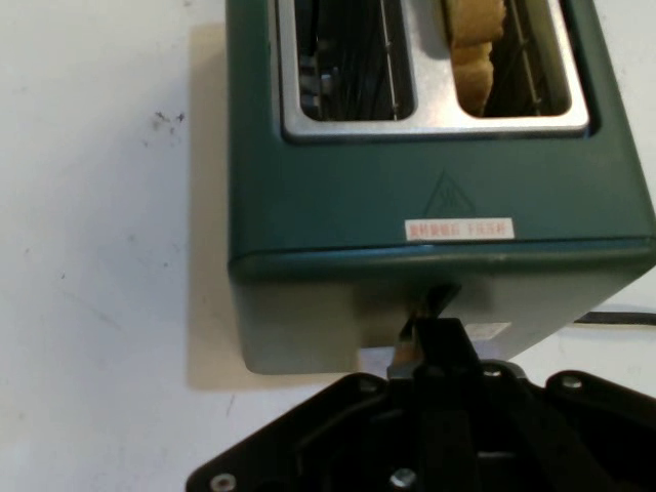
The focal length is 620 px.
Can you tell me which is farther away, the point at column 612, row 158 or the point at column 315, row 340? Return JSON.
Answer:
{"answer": "point at column 315, row 340"}
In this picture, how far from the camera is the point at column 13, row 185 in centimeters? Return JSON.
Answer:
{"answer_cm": 34.6}
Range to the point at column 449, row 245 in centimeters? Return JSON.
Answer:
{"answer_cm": 17.3}
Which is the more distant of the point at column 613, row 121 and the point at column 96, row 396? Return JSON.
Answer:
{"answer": "point at column 96, row 396"}
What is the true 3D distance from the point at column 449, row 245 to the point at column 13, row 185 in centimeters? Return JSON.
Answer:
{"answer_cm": 27.2}
